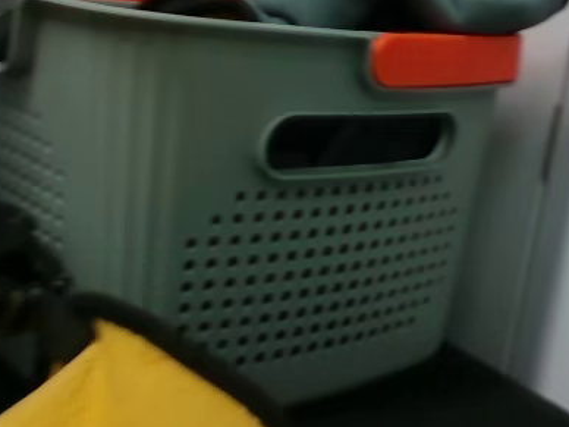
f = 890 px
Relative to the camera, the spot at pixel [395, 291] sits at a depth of four hundred ninety millimetres.
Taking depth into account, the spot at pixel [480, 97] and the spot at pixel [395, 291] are one hundred sixteen millimetres apart.
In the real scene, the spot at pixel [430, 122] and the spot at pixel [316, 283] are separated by one hundred four millimetres, point to point.
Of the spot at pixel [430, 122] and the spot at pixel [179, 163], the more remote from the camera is the spot at pixel [430, 122].
